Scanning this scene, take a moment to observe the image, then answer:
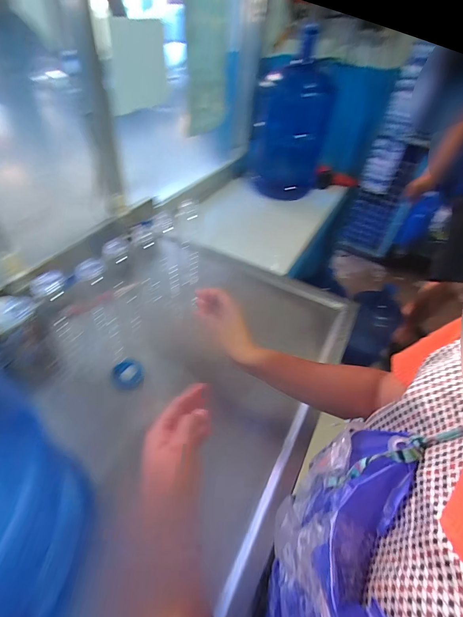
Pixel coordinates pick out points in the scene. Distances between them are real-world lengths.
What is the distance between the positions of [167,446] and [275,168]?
46.03 inches

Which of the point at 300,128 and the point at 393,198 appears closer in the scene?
the point at 300,128

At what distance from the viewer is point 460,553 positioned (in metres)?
0.163

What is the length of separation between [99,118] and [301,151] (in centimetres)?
72.7

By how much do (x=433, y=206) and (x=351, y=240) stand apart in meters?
0.529

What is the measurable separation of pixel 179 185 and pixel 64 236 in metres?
0.559

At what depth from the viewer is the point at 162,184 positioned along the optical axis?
1133 millimetres

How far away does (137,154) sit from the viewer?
3.162ft

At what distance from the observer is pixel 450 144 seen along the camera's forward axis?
57.53 inches

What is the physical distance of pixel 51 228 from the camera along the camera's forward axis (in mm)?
734

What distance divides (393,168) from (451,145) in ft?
2.025

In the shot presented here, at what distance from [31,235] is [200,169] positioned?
0.629 meters

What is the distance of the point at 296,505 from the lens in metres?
0.383

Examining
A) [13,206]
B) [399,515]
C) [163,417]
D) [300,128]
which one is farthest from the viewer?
[300,128]

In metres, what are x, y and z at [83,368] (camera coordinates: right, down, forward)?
(-0.284, 0.115, 0.599)

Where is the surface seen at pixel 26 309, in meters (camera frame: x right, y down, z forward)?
(-0.274, 0.001, 0.418)

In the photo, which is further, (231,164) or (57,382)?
(231,164)

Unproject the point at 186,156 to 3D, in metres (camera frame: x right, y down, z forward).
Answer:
(-0.149, -0.504, 1.037)

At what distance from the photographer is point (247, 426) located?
0.576 metres

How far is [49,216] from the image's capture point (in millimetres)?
727

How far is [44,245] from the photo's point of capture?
732mm

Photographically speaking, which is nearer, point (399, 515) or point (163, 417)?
point (399, 515)

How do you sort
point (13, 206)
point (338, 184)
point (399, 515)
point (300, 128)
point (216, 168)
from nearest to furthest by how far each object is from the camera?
1. point (399, 515)
2. point (13, 206)
3. point (300, 128)
4. point (216, 168)
5. point (338, 184)
